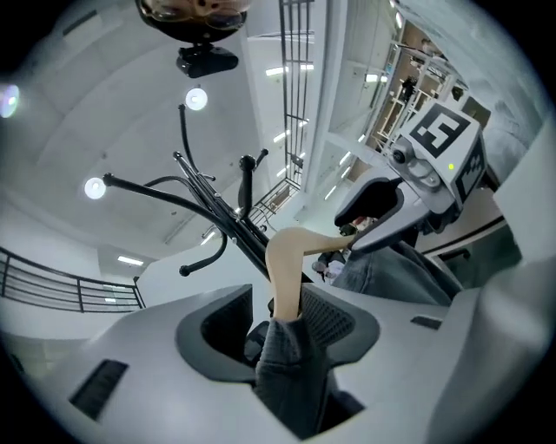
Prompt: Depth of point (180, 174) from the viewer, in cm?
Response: 363.3 cm

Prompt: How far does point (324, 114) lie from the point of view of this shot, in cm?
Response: 235.0 cm

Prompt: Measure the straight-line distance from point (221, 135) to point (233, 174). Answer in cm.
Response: 175.9 cm

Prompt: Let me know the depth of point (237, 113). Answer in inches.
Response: 134.2 in

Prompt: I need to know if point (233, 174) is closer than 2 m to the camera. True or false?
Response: false

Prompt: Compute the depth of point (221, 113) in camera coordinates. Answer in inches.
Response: 122.7 in

